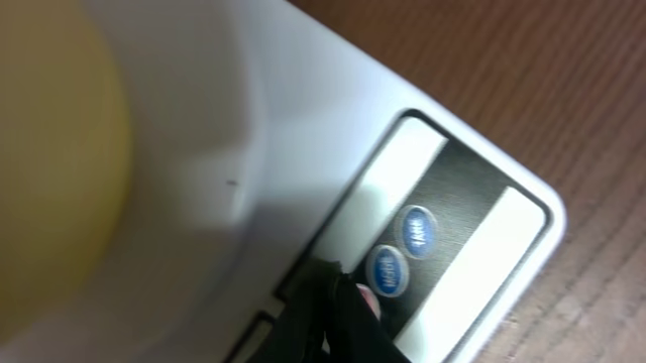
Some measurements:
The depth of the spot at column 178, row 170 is 8 centimetres.
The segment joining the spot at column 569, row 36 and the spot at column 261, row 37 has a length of 10 centimetres.
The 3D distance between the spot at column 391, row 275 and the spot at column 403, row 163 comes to 3 centimetres.
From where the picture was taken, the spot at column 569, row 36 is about 11 centimetres away.
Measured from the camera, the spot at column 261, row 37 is 10 centimetres away.
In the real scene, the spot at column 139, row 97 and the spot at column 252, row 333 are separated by 7 centimetres, point to point.
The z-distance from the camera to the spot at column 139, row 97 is 8 centimetres.
